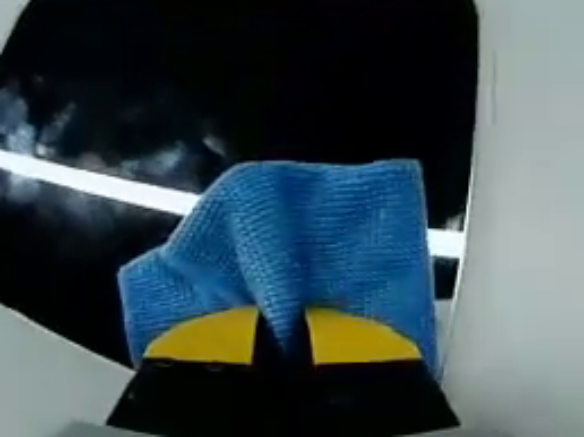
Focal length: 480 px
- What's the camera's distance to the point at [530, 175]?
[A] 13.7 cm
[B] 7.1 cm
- [A] 13.7 cm
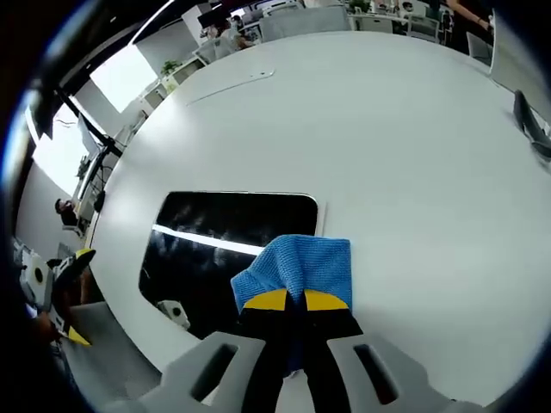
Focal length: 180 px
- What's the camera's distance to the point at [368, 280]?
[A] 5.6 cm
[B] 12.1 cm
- [B] 12.1 cm
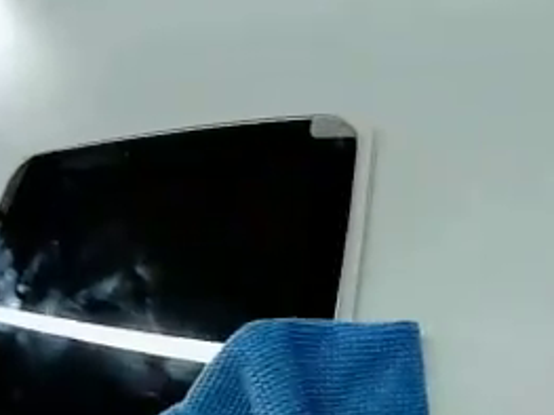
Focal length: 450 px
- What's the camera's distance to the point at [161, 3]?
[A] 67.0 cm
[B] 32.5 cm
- [B] 32.5 cm
